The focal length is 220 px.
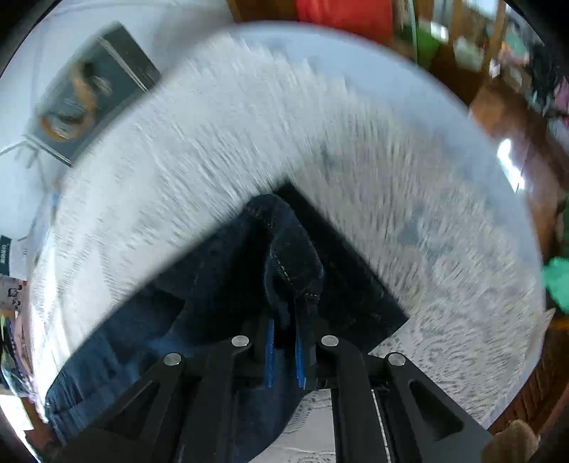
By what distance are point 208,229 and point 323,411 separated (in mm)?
172

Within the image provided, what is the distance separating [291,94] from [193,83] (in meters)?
0.181

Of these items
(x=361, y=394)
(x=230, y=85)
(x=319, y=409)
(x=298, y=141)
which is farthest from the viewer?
(x=230, y=85)

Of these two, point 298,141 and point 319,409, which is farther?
point 298,141

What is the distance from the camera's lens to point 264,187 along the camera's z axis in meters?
0.177

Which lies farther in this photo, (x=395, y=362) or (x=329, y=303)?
(x=329, y=303)

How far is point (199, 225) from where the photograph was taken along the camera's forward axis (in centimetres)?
18.2

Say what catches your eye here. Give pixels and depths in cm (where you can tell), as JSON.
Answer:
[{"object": "jeans", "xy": [284, 249]}, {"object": "round table", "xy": [462, 320], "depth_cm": 11.5}]

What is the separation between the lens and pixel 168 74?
0.997 feet

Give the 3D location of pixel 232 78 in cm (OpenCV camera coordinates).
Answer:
(-7.0, -22.1, 23.6)

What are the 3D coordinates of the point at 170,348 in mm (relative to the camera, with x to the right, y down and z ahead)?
(-97, 94, 154)

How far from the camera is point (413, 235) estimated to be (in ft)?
0.462

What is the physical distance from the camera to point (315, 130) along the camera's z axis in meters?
0.181

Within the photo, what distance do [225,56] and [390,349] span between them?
450 mm

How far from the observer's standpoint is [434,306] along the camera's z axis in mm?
125

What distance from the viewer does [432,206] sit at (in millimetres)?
142

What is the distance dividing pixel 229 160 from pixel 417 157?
172 mm

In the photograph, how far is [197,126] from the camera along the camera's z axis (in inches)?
8.64
